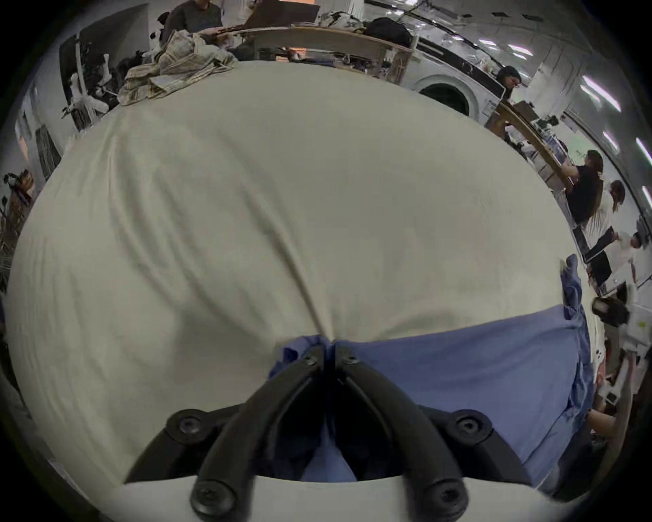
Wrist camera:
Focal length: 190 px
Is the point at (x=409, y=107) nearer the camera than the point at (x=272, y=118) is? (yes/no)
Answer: No.
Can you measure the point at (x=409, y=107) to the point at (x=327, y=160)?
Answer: approx 32.7 cm
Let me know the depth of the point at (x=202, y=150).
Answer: Its depth is about 13.5 cm.
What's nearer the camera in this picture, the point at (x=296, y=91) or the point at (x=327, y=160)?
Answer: It's the point at (x=327, y=160).
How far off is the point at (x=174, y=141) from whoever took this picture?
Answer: 13.8 cm, roughly.
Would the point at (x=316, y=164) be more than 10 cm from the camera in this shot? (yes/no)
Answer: Yes.
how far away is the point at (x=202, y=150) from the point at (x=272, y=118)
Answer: My estimate is 8.7 cm.
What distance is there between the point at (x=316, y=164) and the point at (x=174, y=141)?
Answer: Roughly 16.2 cm in a straight line.
